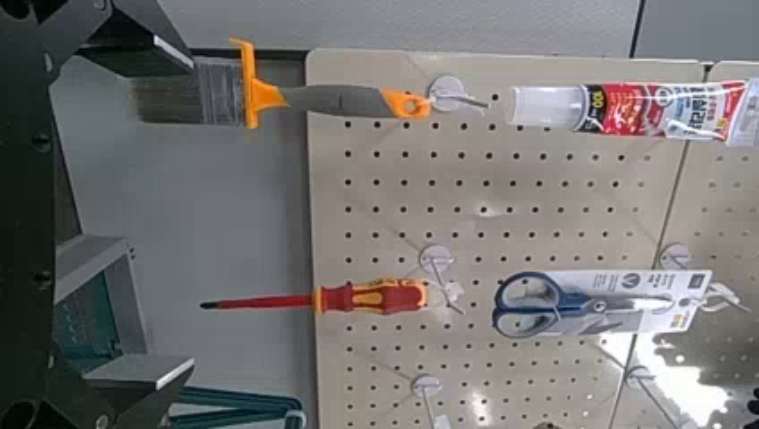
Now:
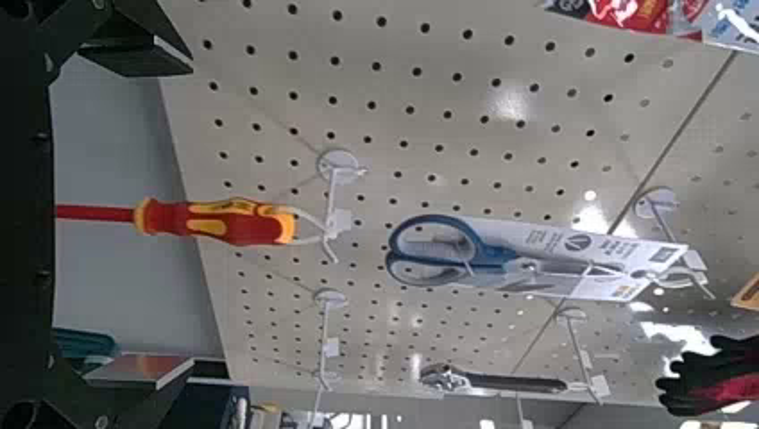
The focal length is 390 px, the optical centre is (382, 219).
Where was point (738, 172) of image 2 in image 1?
[725, 225]
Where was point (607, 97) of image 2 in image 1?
[615, 184]
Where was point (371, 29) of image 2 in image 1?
[455, 160]
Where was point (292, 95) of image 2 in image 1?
[402, 209]
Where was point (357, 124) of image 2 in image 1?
[447, 224]
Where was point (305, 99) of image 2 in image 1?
[411, 211]
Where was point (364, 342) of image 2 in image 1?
out of view
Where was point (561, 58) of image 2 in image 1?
[578, 163]
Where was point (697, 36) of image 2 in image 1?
[662, 134]
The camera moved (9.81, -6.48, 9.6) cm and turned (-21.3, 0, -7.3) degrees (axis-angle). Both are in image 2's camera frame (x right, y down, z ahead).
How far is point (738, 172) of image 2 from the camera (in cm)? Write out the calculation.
Same point in image 1: (725, 225)
Lens distortion: small
Corrected for the turn = (725, 225) rotated by (21.3, 0, 7.3) degrees = (746, 122)
Parallax in y = 122 - 172 = -50 px
Pixels from centre = 122 - 219 = -97 px
Depth = (focal length · move down - pixels from centre · move ahead) / parallax = (390 · (-6.48) - (-97) · 9.6) / (-50) = (-2527.2 - (-931.2)) / (-50) = -1596 / (-50) = 31.9 cm
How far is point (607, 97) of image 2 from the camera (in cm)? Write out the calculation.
Same point in image 1: (615, 184)
Lens distortion: small
Corrected for the turn = (615, 184) rotated by (21.3, 0, 7.3) degrees = (650, 61)
Parallax in x = 650 - 607 = 43 px
Pixels from centre = 650 - 382 = 268 px
Depth = (focal length · move right - pixels from centre · move ahead) / parallax = (390 · 9.81 - 268 · 9.6) / 43 = (3825.9 - 2572.8) / 43 = 1253.1 / 43 = 29.1 cm
